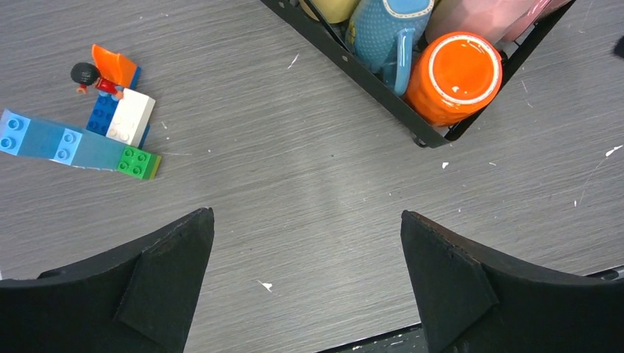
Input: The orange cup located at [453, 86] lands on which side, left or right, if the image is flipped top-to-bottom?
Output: Right
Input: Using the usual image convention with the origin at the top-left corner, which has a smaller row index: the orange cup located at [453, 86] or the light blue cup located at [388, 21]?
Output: The light blue cup
